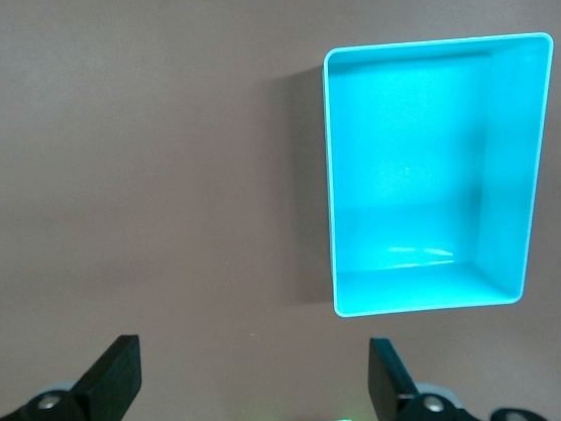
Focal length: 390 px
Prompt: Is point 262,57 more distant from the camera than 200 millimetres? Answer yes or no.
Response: yes

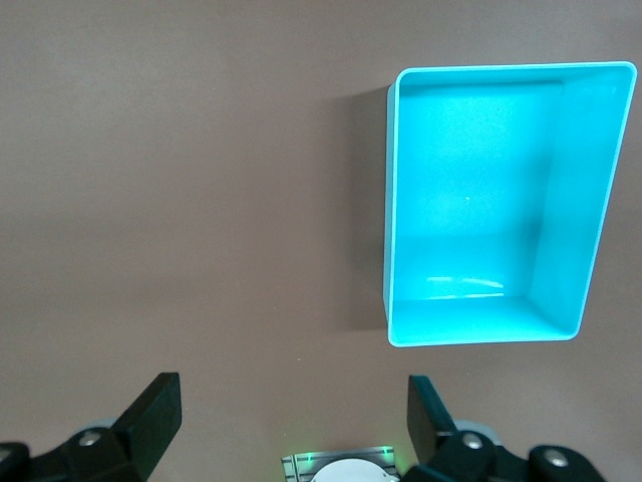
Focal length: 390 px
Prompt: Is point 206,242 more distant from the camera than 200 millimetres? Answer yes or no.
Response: yes

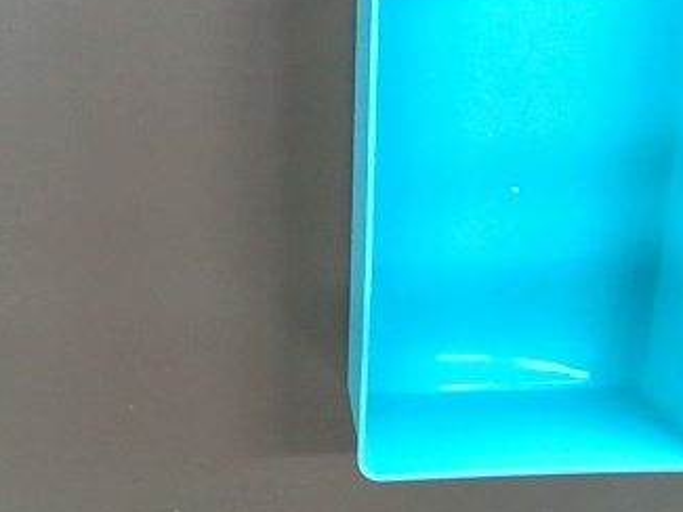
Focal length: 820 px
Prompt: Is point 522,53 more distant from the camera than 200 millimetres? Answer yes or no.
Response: yes

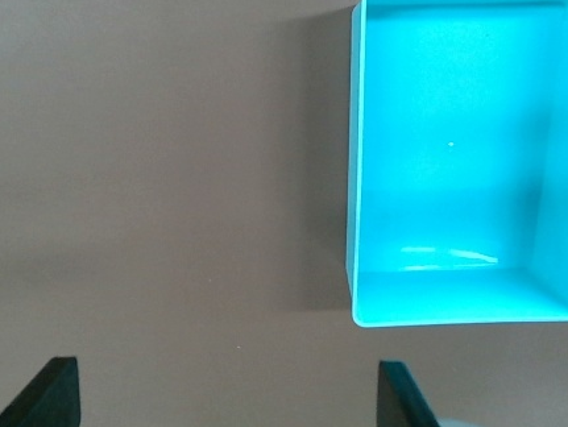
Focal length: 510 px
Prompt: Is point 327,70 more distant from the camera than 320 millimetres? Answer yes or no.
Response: yes

